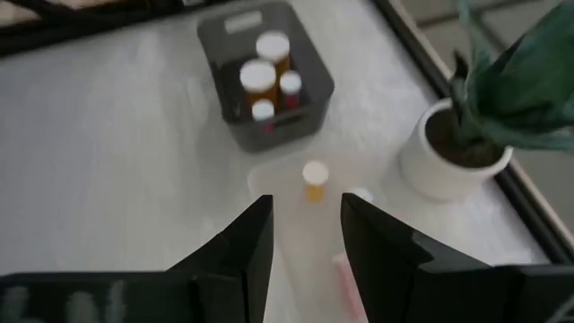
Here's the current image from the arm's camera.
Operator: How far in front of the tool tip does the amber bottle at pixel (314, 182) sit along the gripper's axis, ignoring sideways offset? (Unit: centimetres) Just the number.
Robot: 18.2
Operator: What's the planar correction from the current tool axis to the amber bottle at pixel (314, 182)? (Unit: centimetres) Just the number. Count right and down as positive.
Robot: 1.9, 7.3
